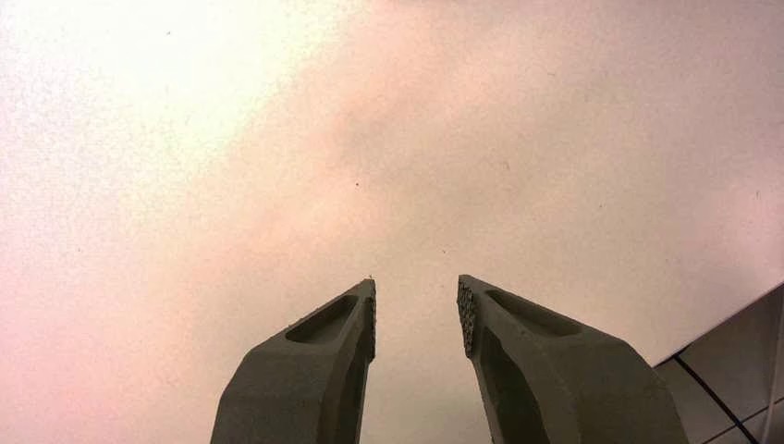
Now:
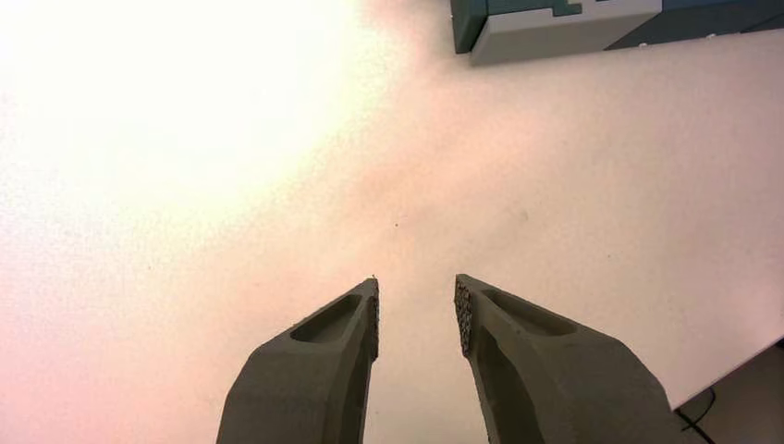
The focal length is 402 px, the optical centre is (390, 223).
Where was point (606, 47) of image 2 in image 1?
out of view
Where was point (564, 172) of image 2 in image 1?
[553, 111]
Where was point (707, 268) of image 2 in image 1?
[710, 213]
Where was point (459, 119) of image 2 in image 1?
[426, 52]
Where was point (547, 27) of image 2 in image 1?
out of view
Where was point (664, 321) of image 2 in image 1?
[659, 272]
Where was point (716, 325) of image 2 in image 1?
[715, 272]
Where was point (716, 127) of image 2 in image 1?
[736, 45]
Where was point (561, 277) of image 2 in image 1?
[549, 231]
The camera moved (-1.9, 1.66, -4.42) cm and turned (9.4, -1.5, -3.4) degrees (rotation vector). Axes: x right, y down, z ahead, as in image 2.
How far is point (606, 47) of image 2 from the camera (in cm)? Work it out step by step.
Match in image 1: out of view, so can't triangulate
Depth ≈ 30.1 cm
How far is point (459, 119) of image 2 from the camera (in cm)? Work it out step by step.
Match in image 1: (426, 52)
Lens distortion: small
Corrected for the turn = (426, 52) rotated by (-9.4, 1.5, 3.4) degrees = (442, 128)
Shift in x = 442 - 459 = -17 px
Pixels from centre = 442 - 390 = 52 px
Depth = (focal length × move right - pixels from centre × move ahead) / shift = (402 × (-1.9) - 52 × (-4.42)) / (-17) = (-763.8 - (-229.84)) / (-17) = -533.96 / (-17) = 31.4 cm
